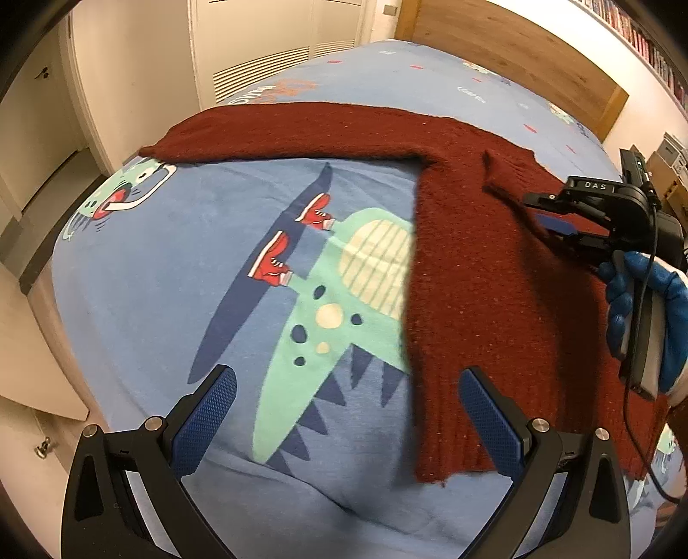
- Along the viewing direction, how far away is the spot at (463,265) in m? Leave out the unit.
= 0.202
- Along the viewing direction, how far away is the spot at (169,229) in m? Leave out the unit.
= 0.215
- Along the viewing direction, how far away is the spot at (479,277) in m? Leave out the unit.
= 0.200
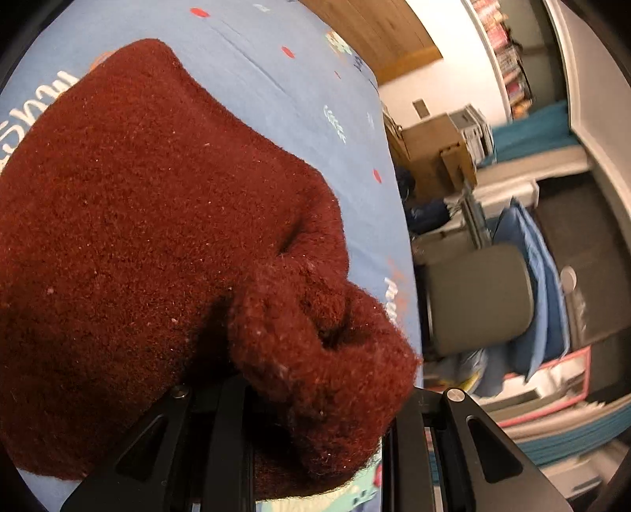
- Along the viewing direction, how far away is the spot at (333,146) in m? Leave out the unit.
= 0.488
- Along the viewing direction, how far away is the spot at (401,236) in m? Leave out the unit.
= 0.671
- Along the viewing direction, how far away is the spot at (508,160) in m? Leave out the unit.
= 1.515
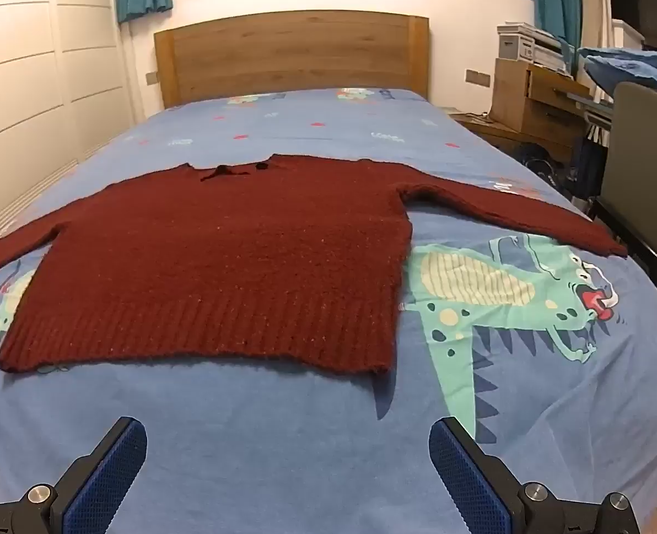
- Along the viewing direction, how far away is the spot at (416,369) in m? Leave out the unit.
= 0.260
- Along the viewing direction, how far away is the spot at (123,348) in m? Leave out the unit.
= 0.253
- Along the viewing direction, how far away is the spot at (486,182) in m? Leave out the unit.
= 0.611
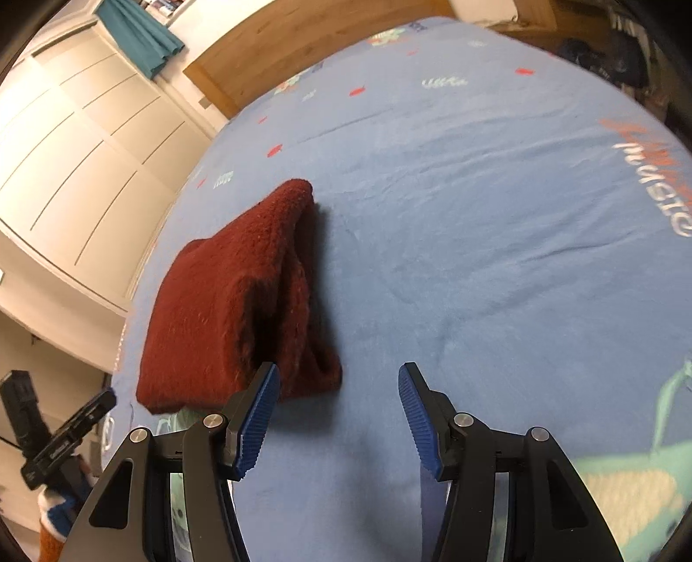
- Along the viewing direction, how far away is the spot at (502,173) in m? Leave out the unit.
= 0.221
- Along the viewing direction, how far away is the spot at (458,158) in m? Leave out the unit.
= 0.258
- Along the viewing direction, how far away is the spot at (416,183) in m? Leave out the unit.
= 0.266
